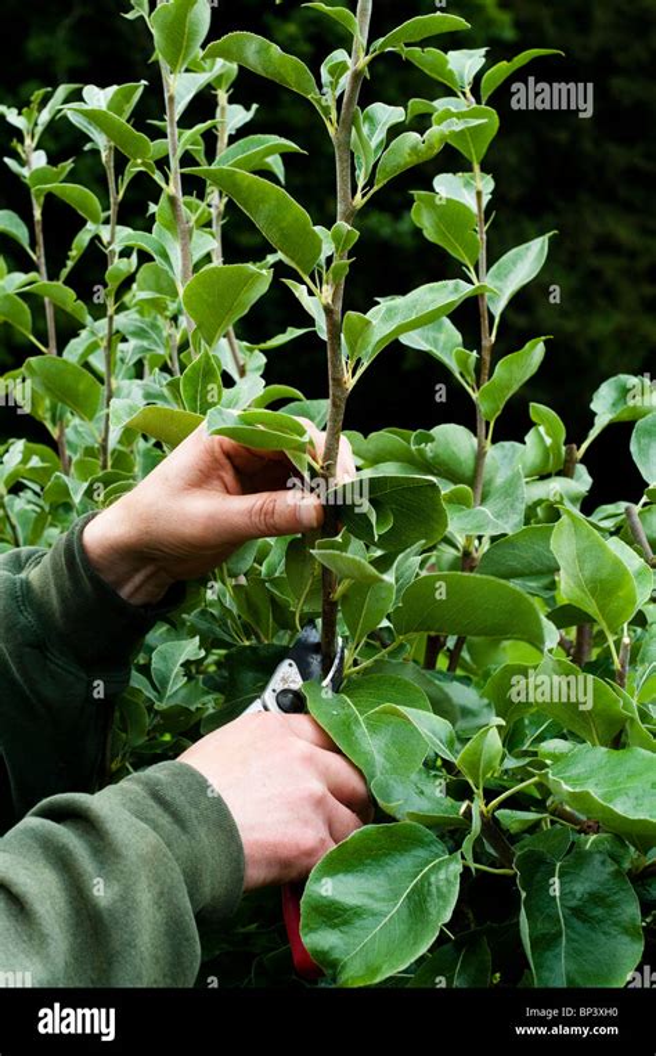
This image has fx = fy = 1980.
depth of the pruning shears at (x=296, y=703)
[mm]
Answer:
Estimated at 1153 mm.
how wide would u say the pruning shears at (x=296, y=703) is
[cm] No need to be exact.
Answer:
I'd put it at 5 cm.
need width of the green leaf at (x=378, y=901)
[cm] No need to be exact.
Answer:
Probably around 7 cm.
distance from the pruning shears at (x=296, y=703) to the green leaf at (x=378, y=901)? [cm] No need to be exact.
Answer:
Just about 18 cm.
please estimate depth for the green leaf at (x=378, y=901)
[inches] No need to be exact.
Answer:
Maybe 39 in.
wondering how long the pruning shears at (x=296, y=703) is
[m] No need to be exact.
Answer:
I'd say 0.21 m.
